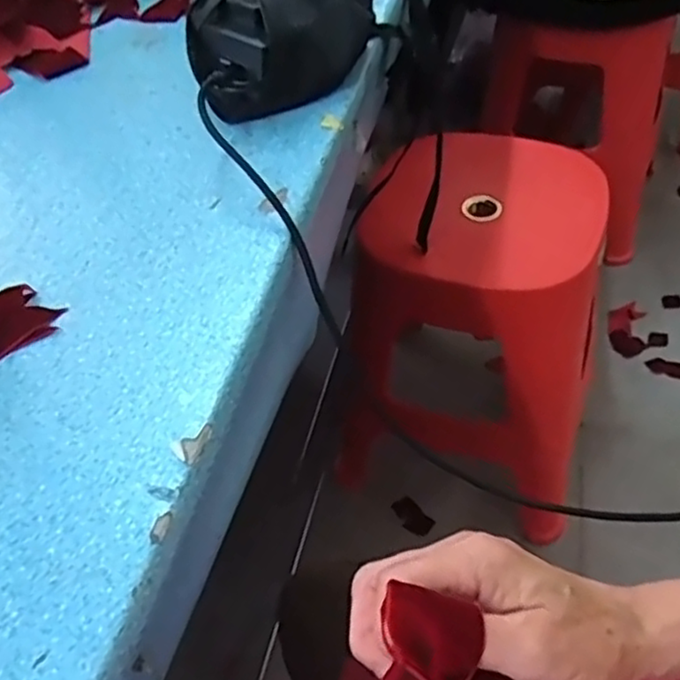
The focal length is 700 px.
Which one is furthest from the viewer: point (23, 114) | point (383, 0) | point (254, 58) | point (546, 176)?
point (546, 176)

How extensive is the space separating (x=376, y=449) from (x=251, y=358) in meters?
0.675

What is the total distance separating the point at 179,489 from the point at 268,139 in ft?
0.948

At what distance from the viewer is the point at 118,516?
0.330 meters

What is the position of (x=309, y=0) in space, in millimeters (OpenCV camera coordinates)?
(-24, -263, 545)

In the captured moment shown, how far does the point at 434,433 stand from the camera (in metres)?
0.957

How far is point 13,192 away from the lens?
1.675 feet

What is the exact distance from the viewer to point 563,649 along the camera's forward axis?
26.3 cm

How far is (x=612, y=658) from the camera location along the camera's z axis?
27.2 centimetres

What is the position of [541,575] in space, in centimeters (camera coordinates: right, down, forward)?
(8.1, 9.4, 28.2)

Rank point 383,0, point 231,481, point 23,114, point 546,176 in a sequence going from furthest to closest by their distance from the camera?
point 546,176, point 383,0, point 23,114, point 231,481

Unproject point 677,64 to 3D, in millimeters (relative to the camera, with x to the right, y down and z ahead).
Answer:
(720, -588, 1498)

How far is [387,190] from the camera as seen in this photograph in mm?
852

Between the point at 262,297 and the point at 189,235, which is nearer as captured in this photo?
the point at 262,297

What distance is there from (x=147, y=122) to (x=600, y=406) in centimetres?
94.0

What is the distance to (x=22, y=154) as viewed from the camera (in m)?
0.547

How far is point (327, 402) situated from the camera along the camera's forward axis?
39.91 inches

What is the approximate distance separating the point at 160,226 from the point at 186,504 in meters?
0.207

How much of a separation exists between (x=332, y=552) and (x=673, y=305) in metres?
0.801

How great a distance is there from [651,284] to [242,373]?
1.180 m

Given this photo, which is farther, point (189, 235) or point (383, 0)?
point (383, 0)

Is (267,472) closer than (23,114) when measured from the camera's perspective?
No

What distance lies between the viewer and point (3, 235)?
479 millimetres
